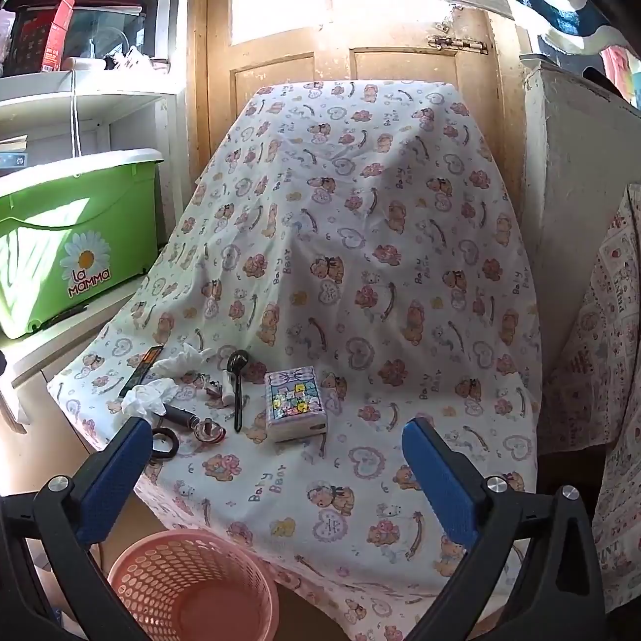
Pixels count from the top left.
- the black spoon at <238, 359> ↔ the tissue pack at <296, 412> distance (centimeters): 12.1
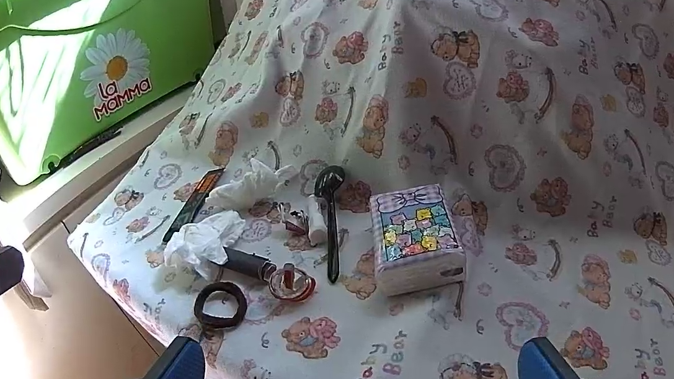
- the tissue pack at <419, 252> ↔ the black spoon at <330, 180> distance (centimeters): 12.2
